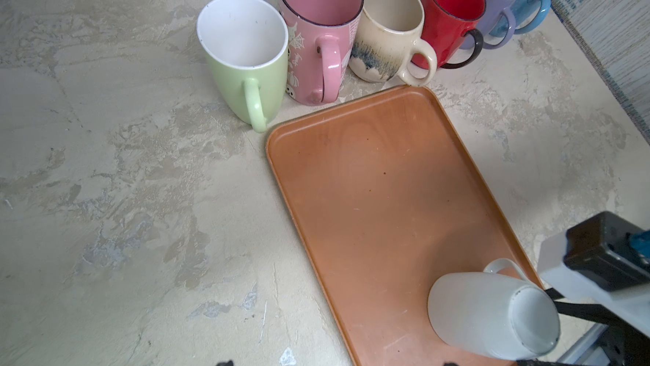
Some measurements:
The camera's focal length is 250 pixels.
If the gripper moved sideways into the red mug, which side of the gripper, right or left, would trail behind the contact, as the camera sees it?
(A) left
(B) right
A
Suppose someone pokes the red mug so it slides left in the picture; does it go away from the centre or toward the centre of the frame?
(A) away from the centre
(B) toward the centre
B
